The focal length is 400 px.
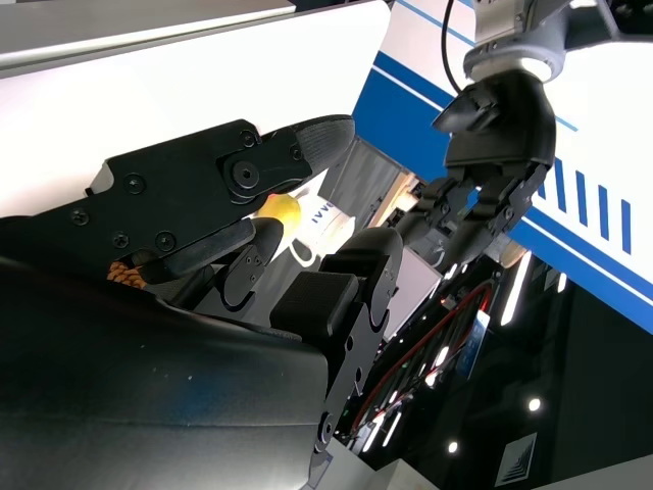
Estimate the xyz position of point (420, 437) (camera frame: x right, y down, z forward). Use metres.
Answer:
(0.835, 1.726, 3.644)

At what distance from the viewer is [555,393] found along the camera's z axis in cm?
290.0

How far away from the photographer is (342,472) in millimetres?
2556

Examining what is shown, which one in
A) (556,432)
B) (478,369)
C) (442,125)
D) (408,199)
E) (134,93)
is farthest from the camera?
(478,369)

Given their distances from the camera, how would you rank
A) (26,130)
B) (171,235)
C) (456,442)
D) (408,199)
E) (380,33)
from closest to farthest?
(171,235)
(26,130)
(380,33)
(408,199)
(456,442)

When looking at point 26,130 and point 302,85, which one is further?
point 302,85

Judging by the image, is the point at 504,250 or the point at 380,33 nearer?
the point at 380,33

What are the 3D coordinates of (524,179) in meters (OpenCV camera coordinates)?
(0.150, -0.053, 0.306)

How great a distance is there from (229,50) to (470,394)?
3.851 metres

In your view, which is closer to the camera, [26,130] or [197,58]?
[26,130]

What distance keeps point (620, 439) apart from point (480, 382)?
1.390 metres

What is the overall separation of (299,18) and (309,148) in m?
0.317

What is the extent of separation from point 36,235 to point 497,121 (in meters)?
0.333

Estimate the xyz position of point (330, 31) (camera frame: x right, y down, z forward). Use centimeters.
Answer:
(0.1, -22.7, 41.9)

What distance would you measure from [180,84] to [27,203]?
0.124m

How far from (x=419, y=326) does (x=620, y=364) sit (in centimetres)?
214.2

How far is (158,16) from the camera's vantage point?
249 mm

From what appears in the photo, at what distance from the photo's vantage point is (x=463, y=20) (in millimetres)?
959

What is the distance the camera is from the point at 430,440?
3.511 metres

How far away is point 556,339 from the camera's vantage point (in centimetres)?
333.9

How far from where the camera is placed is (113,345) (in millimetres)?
58

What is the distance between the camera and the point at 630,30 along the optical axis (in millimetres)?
275

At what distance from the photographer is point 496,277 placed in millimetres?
4543
